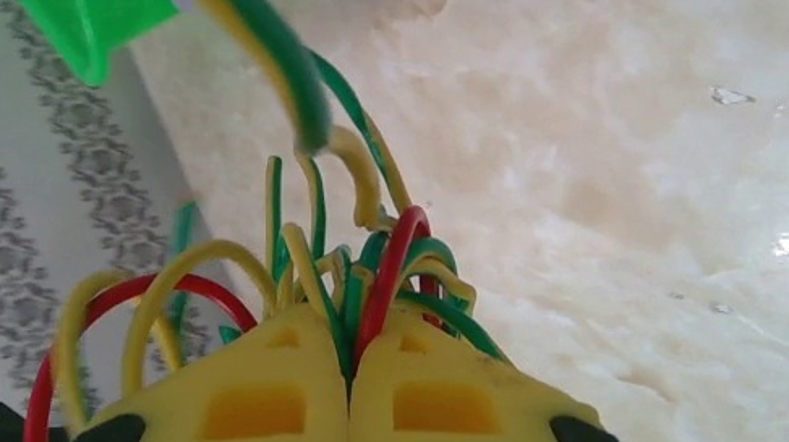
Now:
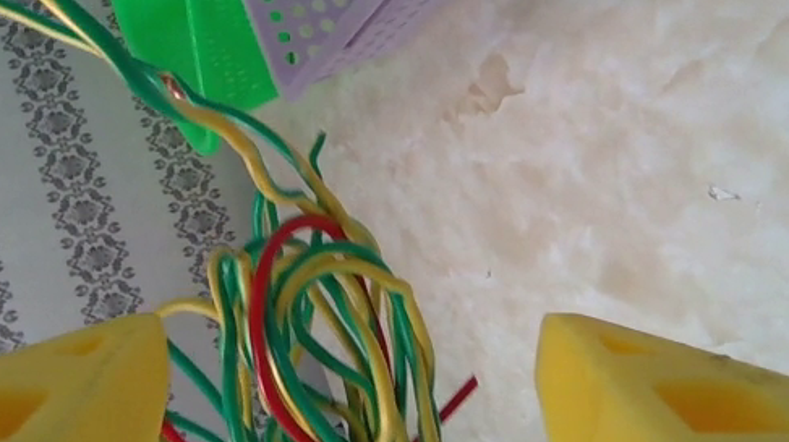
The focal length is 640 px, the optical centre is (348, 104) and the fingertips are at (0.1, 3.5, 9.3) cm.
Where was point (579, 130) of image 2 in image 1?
[545, 28]
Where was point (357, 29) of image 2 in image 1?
out of view
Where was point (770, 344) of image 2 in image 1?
[775, 270]
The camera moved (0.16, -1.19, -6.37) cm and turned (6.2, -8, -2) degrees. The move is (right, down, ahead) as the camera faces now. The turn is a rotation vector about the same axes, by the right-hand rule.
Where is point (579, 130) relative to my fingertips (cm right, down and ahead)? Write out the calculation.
Same point in image 1: (545, 28)
Lens distortion: small
Corrected for the turn = (545, 28) rotated by (-6.2, 8, 2) degrees = (648, 104)
Shift in x = 648 - 579 = 69 px
Pixels from centre = 648 - 348 = 300 px
Depth = (focal length × move right - pixels from centre × move ahead) / shift = (640 × 0.16 - 300 × (-6.37)) / 69 = (102.4 - (-1911)) / 69 = 2013.4 / 69 = 29.2 cm
Right of the camera = (x - centre x) × depth / focal length = (579 - 348) × 29.2 / 640 = 10.5 cm
Down from the camera = (y - centre y) × depth / focal length = (130 - 104) × 29.2 / 640 = 1.2 cm
Offset = (right, down, depth) - fingertips = (10.5, 1.2, 29.2) - (0.1, 3.5, 9.3) = (10.4, -2.3, 19.9) cm
Between the fingers? no
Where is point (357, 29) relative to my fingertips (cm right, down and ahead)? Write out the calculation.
Same point in image 1: out of view, so can't triangulate
Depth by eye ≈ 28.7 cm
Right of the camera = (x - centre x) × depth / focal length = (357 - 348) × 28.7 / 640 = 0.4 cm
Down from the camera = (y - centre y) × depth / focal length = (29 - 104) × 28.7 / 640 = -3.4 cm
Offset = (right, down, depth) - fingertips = (0.4, -3.4, 28.7) - (0.1, 3.5, 9.3) = (0.3, -6.9, 19.4) cm
Between the fingers? no
